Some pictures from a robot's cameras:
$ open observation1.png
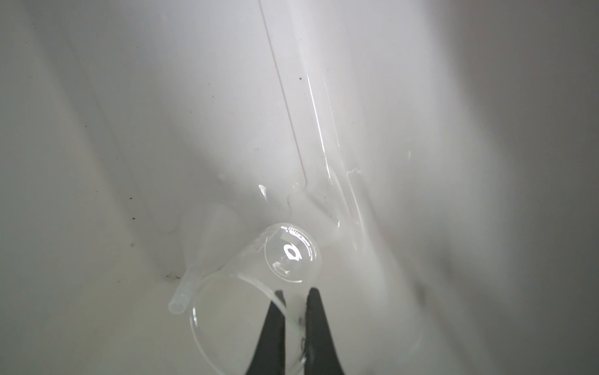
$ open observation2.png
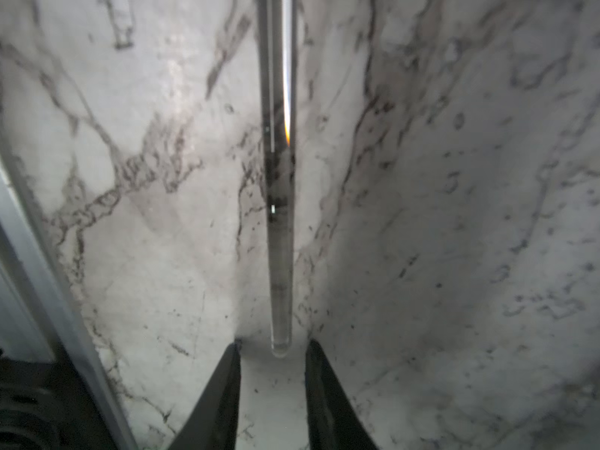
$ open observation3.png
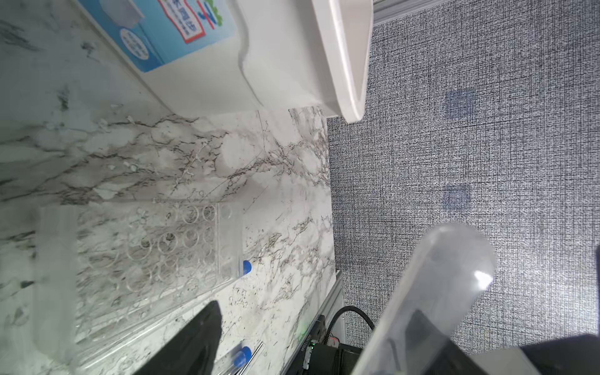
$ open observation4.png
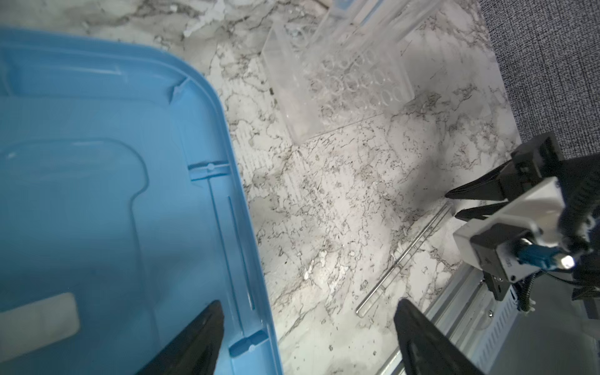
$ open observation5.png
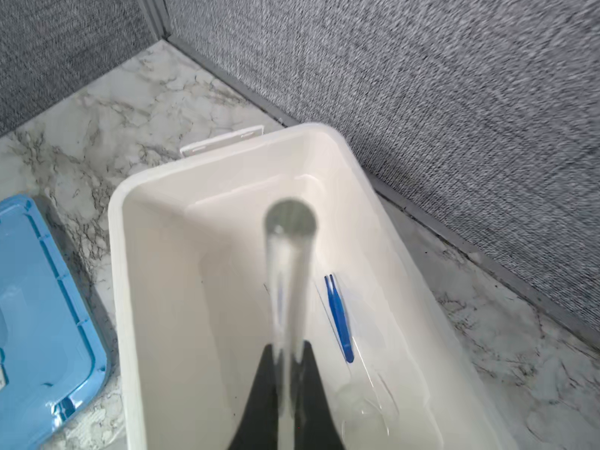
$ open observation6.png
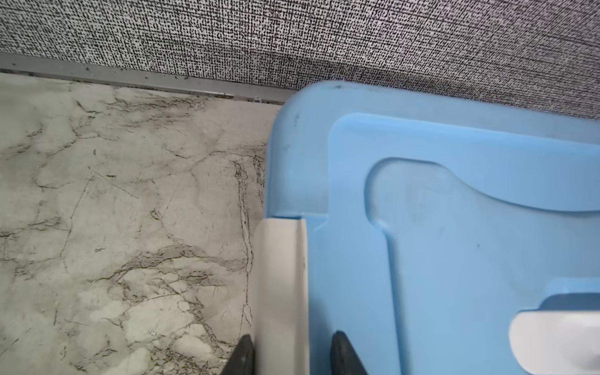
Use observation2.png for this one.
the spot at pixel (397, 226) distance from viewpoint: 7.3 cm
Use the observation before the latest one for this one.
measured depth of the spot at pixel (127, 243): 20.6 cm
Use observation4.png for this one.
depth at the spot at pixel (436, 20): 34.4 cm
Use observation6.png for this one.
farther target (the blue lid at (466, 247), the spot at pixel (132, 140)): The spot at pixel (132, 140)
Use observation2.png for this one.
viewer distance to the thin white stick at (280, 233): 7.2 cm
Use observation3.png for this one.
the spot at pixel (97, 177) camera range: 14.7 cm
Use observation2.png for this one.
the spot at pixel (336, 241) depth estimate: 7.4 cm
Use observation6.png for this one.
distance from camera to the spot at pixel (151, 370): 21.3 cm
